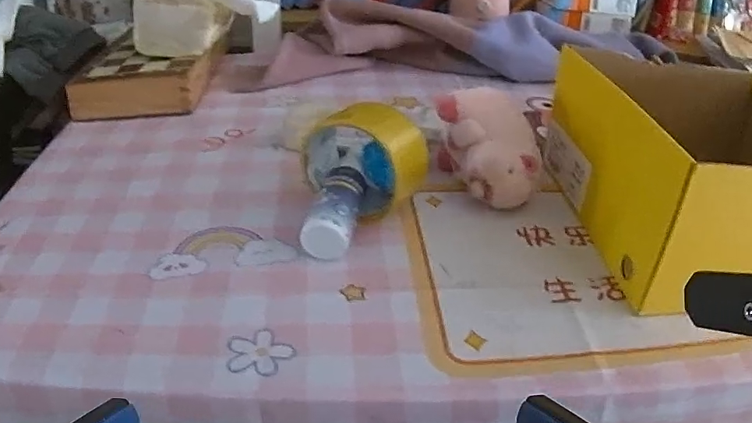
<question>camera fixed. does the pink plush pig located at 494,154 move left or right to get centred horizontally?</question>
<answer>left</answer>
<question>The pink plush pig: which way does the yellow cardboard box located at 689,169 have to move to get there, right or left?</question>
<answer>left</answer>
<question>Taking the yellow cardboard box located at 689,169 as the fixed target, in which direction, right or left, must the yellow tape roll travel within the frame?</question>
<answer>right</answer>
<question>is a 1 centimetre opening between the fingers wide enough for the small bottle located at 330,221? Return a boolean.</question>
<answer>false</answer>
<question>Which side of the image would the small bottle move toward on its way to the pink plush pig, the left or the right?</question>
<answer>right</answer>
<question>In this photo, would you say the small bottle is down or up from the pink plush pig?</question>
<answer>down</answer>
